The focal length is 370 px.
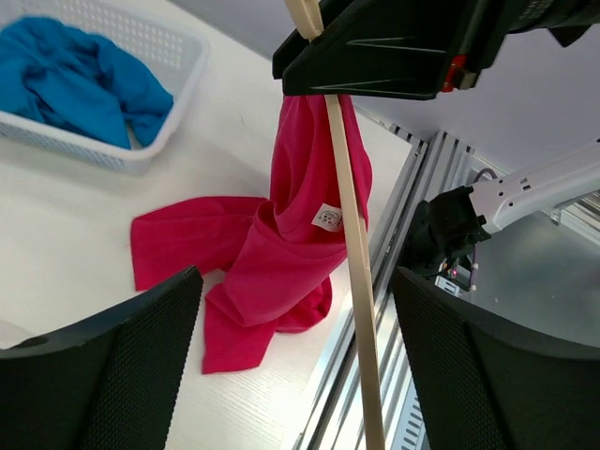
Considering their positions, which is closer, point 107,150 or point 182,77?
point 107,150

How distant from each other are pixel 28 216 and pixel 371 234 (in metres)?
0.499

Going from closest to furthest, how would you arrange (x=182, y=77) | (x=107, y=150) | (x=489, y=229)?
(x=107, y=150) < (x=489, y=229) < (x=182, y=77)

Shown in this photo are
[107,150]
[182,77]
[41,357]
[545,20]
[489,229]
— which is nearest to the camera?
[41,357]

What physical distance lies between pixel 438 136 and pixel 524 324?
1.324 feet

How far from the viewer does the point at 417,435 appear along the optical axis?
1.595ft

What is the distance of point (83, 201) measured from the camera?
0.504m

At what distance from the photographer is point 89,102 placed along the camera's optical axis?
485 millimetres

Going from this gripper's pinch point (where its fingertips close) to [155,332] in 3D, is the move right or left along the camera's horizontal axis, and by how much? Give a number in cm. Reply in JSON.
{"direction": "left", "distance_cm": 3.8}

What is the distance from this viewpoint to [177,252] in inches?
19.66

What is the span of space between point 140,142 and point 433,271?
19.96 inches

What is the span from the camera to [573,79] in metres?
0.619

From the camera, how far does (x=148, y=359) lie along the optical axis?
0.313 feet

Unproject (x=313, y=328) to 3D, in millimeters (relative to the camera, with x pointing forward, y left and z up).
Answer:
(514, -17, -141)

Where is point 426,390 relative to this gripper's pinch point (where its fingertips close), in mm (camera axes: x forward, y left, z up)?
(-40, -39, -30)

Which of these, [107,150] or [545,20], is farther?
[107,150]

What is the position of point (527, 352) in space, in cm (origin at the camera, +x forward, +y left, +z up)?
(6.3, -3.9, -2.2)

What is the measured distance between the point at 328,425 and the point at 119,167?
0.444 m

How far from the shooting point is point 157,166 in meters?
0.560

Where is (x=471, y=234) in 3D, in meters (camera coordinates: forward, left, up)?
(0.489, -0.228, -0.009)

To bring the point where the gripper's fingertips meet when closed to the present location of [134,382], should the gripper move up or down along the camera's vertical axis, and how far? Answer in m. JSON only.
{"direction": "down", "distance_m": 0.018}

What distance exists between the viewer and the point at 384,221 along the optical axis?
638 millimetres

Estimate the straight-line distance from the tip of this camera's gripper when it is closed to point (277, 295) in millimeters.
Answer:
229

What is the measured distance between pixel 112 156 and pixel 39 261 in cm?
16.3

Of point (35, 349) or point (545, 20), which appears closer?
point (35, 349)

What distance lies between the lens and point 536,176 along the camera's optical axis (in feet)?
1.475

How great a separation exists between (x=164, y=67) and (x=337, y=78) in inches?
20.77
